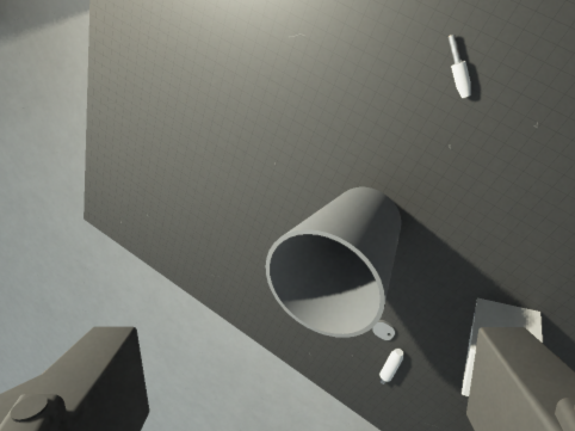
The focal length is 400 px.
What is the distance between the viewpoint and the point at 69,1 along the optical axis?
1.292 metres

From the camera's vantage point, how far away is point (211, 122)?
37.1 cm

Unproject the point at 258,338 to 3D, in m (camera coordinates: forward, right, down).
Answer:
(0.483, -0.035, 0.148)

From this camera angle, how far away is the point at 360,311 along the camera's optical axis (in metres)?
0.284

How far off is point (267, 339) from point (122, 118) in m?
0.295

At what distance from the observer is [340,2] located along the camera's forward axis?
274 millimetres

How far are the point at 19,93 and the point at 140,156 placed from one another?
5.121 feet

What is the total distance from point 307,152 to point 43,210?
6.566ft

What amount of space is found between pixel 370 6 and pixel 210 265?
0.314m

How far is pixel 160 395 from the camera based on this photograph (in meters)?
2.262

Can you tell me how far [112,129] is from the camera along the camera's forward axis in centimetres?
43.7

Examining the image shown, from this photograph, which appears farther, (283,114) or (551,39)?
(283,114)

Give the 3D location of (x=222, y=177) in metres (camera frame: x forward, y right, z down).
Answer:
(0.395, -0.064, -0.037)

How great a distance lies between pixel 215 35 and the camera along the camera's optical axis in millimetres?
329

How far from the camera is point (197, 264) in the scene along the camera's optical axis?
18.64 inches

